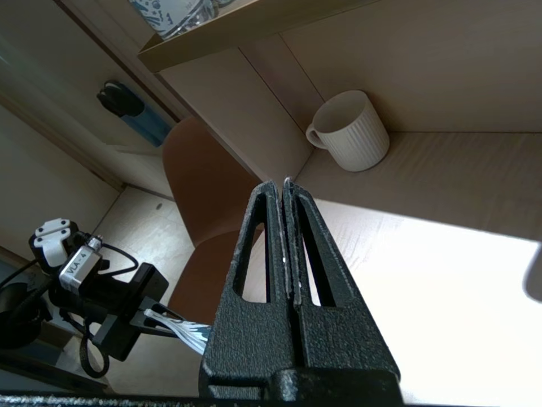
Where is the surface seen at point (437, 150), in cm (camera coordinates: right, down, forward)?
(23.7, -7.6, 53.9)

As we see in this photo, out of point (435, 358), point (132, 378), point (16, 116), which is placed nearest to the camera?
point (435, 358)

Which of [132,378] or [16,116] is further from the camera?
[16,116]

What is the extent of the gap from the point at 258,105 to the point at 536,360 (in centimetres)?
46.9

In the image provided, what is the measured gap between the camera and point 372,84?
1.820ft

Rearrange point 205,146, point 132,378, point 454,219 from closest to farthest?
point 454,219, point 205,146, point 132,378

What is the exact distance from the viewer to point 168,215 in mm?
2281

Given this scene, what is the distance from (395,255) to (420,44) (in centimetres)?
26.3

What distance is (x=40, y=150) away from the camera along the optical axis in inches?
89.50

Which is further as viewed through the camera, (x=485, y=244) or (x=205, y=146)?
(x=205, y=146)

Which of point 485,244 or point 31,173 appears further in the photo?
point 31,173

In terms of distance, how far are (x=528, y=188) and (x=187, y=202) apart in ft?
3.038

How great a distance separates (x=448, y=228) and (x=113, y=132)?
1.589 m

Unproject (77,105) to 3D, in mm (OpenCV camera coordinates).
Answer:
(-864, -437, 1568)

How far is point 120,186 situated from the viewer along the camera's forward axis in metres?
2.764

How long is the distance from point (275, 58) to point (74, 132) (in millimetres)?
1895

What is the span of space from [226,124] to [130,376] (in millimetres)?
1680

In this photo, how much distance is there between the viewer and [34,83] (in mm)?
1592

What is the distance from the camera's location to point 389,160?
1.899 ft

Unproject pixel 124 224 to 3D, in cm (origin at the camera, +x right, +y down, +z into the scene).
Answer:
(-107.9, 14.9, 261.8)

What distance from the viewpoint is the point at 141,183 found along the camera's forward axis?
8.068ft

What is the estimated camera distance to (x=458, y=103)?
503 mm

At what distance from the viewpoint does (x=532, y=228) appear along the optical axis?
40.5 cm
